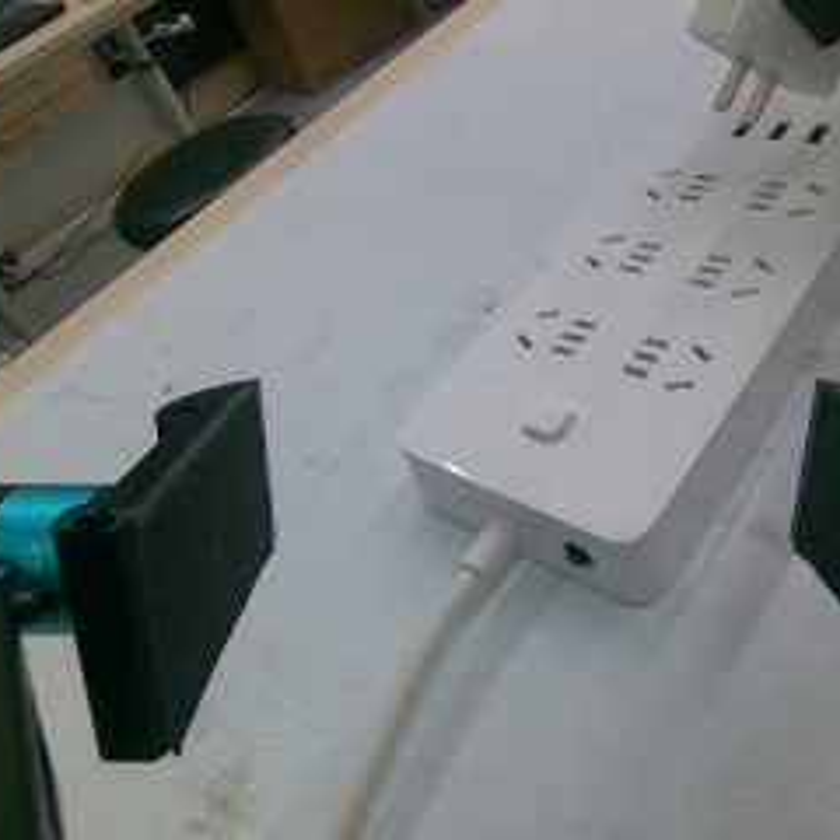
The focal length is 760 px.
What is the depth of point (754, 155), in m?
0.275
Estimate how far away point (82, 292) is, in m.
1.911
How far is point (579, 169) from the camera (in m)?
0.364
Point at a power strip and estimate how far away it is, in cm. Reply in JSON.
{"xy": [586, 428], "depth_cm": 21.0}
